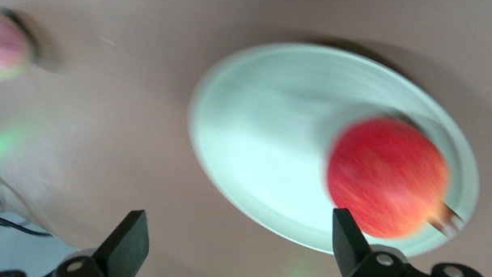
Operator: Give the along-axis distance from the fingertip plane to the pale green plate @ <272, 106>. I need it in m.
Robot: 0.11 m
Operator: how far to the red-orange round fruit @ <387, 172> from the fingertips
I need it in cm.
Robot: 9 cm
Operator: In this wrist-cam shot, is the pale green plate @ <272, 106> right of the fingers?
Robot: yes
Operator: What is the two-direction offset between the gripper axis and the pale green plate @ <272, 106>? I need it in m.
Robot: right: 0.02 m and up: 0.04 m
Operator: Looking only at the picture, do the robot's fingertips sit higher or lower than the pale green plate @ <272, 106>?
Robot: lower
